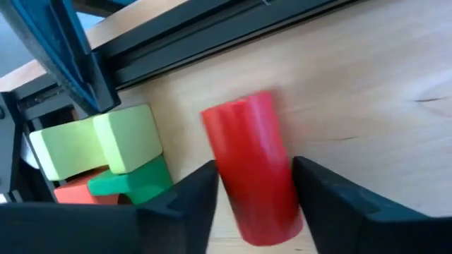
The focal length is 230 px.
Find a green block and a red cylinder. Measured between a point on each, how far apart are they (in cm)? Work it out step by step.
Green block: at (142, 183), depth ≈ 11.2 cm
Red cylinder: at (241, 122), depth ≈ 8.8 cm
Difference in the image plane ≈ 5.6 cm
Depth difference = 11.2 − 8.8 = 2.4 cm
Distance = √(difference in the image plane² + depth difference²) = √(5.6² + 2.4²) = 6.1 cm
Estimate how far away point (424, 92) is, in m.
0.083
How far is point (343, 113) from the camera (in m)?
0.094
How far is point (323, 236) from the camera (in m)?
0.078
